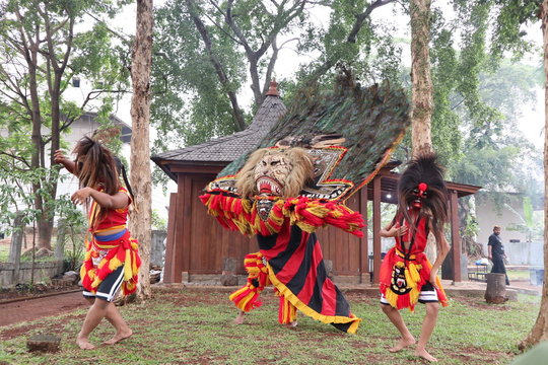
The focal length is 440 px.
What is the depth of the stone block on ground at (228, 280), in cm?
914.8
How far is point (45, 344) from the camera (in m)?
3.87
